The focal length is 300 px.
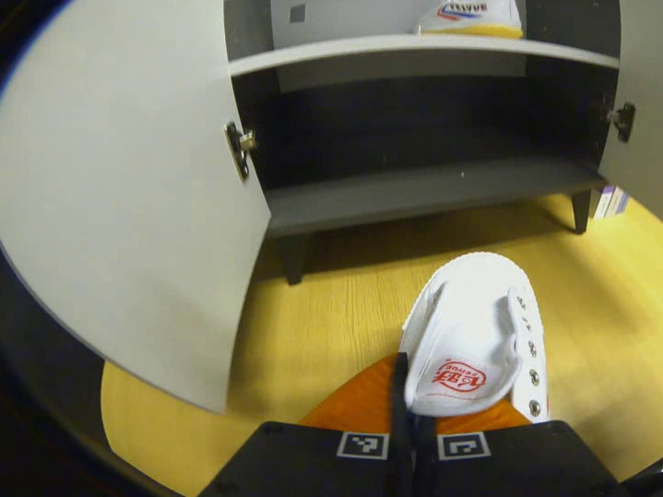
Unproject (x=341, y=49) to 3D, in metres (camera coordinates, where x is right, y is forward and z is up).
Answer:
(-0.004, 0.199, 0.190)

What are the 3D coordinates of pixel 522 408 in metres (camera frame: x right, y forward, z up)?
(0.069, 0.084, -0.078)

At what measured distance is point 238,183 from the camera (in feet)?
0.833

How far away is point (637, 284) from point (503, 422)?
1.295 ft

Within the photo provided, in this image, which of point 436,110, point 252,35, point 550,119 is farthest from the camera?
point 436,110

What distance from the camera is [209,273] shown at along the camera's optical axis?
19.8cm

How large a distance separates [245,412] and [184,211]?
25.3cm

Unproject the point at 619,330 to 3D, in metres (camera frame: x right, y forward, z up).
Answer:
(0.326, 0.212, -0.130)

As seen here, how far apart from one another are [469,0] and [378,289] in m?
0.430

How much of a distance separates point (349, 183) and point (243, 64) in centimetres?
20.4

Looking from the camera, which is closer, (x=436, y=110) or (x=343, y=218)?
(x=343, y=218)

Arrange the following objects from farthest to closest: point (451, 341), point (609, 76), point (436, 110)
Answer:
point (436, 110), point (609, 76), point (451, 341)

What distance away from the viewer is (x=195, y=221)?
18.6 cm

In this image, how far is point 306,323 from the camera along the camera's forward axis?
0.357 metres

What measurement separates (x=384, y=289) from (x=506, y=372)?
0.271 metres

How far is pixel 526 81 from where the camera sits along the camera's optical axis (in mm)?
372

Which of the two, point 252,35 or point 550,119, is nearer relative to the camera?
point 252,35

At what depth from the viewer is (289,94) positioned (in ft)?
1.506

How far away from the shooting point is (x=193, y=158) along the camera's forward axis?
7.22 inches

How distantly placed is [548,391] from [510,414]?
0.726ft

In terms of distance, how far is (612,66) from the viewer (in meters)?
0.154

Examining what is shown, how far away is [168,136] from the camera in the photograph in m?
0.153

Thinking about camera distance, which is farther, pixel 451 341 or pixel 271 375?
pixel 271 375
